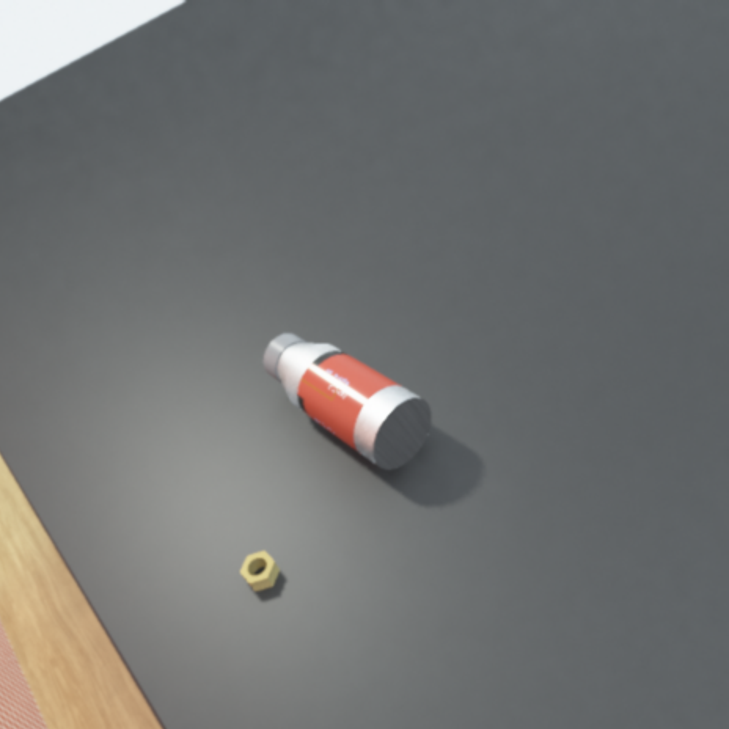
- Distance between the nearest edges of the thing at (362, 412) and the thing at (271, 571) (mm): 71
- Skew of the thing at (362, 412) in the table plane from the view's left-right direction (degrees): 48
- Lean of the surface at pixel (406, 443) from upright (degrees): 0
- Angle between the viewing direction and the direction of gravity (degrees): 49
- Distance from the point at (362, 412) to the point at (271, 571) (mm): 92
